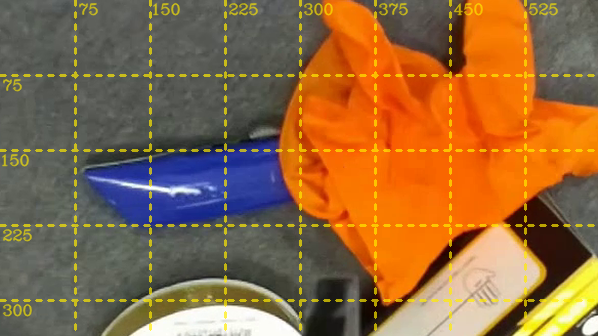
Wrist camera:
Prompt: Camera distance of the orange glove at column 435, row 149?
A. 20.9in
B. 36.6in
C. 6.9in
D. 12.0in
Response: D. 12.0in

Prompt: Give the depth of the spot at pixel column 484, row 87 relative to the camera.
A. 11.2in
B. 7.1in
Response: A. 11.2in

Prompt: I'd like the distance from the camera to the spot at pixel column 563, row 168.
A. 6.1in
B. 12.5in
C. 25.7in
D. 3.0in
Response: B. 12.5in

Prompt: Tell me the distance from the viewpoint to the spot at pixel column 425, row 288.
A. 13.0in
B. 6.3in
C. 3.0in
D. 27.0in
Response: A. 13.0in

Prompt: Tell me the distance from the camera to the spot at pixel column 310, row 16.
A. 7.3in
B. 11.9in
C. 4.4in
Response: B. 11.9in

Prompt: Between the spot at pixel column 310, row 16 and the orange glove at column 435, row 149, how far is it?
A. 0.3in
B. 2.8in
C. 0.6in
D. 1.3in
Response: B. 2.8in

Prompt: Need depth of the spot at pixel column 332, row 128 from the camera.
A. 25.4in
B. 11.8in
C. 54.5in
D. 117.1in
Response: B. 11.8in

